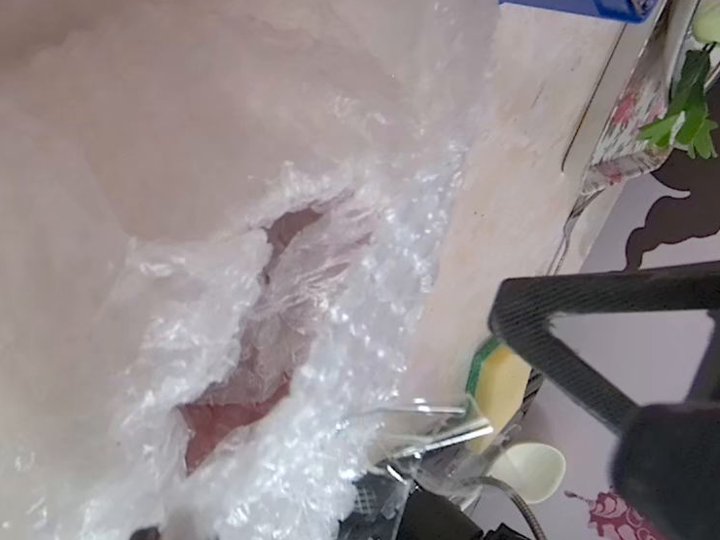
Check whether the distance from the camera to the point at (587, 139) is below 1 meter. (yes/no) Answer: yes
If you measured from the camera, how much farther would the point at (665, 134) be than the point at (298, 525)? Answer: 0.365 meters
The point at (379, 212) — depth? Answer: 0.136 meters
Could you estimate how far the point at (322, 403) is from the camera? Answer: 0.139 meters
For this image, determine the depth of the point at (526, 104). Answer: 0.417 meters
Give the depth of the point at (406, 196) relative to the camera. Answer: 0.141 meters
